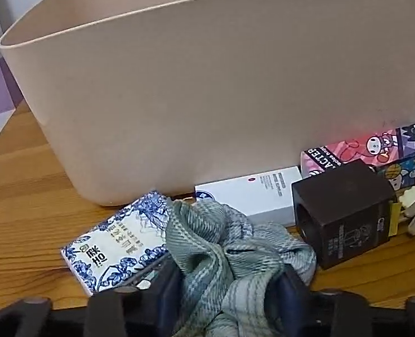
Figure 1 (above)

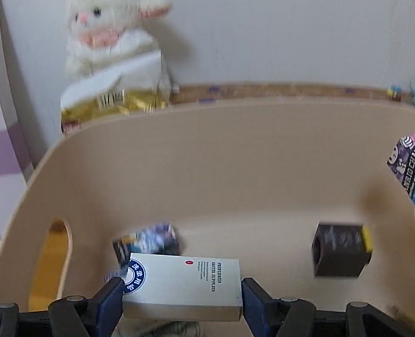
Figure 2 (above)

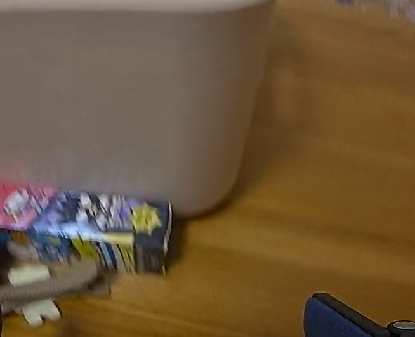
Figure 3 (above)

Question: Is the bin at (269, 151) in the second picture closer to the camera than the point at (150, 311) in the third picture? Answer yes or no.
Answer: no

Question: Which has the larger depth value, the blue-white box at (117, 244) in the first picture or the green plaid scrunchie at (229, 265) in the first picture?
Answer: blue-white box

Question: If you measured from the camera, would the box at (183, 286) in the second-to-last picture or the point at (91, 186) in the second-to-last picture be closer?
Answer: box at (183, 286) in the second-to-last picture

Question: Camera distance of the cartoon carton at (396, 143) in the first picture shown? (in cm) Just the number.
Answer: 21.1

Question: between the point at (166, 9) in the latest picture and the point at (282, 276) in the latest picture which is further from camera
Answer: point at (282, 276) in the latest picture

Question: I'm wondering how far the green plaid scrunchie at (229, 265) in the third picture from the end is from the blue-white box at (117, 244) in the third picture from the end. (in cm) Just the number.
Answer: 7.9

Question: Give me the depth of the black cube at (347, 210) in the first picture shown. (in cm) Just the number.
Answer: 17.4

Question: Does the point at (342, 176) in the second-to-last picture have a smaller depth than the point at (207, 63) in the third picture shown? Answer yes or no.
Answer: no

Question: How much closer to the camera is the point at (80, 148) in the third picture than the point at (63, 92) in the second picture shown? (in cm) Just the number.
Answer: 36.0

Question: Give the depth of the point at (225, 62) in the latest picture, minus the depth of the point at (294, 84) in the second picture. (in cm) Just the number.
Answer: -38.7

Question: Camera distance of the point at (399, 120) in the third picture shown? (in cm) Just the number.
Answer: 31.3

